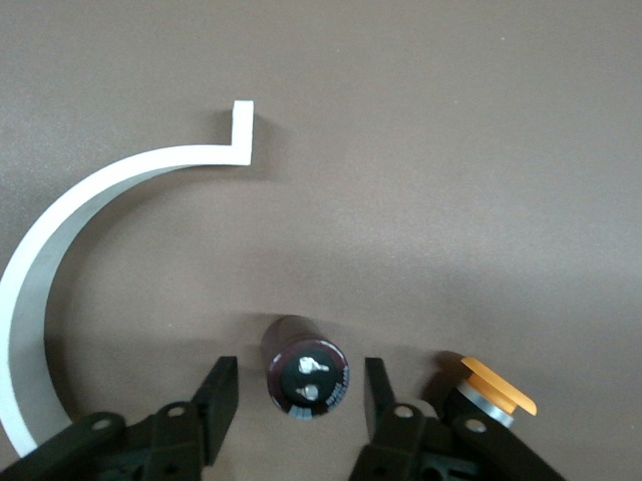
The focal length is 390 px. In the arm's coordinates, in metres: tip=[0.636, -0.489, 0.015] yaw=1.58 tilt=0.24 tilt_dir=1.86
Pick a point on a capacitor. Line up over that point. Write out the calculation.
Capacitor: pixel (308, 371)
Where the gripper would land: (299, 391)
Error right in the picture: about -0.002 m
Error up in the picture: about 0.019 m
Picture right, in the arm's axes = (cos(yaw), sin(yaw)) = (cos(1.58), sin(1.58)) = (-0.009, 1.000)
Picture up, in the arm's axes = (-sin(yaw), cos(yaw)) = (-1.000, -0.009)
Move = error right * picture right + error up * picture up = -0.002 * (-0.009, 1.000) + 0.019 * (-1.000, -0.009) = (-0.019, -0.002) m
New position = tip + move = (0.636, -0.489) + (-0.019, -0.002) = (0.617, -0.491) m
Length of the move = sqrt((-0.019)^2 + (-0.002)^2) = 0.019 m
Lined up before the move (within 0.02 m)? 0.019 < 0.02, so yes
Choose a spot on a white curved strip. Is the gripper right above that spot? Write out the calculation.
White curved strip: pixel (32, 413)
Where the gripper would land: (299, 391)
Error right in the picture: about -0.100 m
Error up in the picture: about 0.002 m
Picture right, in the arm's axes = (cos(yaw), sin(yaw)) = (cos(1.58), sin(1.58)) = (-0.009, 1.000)
Picture up, in the arm's axes = (-sin(yaw), cos(yaw)) = (-1.000, -0.009)
Move = error right * picture right + error up * picture up = -0.100 * (-0.009, 1.000) + 0.002 * (-1.000, -0.009) = (-0.001, -0.100) m
New position = tip + move = (0.636, -0.489) + (-0.001, -0.100) = (0.635, -0.589) m
Length of the move = sqrt((-0.001)^2 + (-0.100)^2) = 0.100 m
Lined up (within 0.02 m)? 0.100 >= 0.02, so no
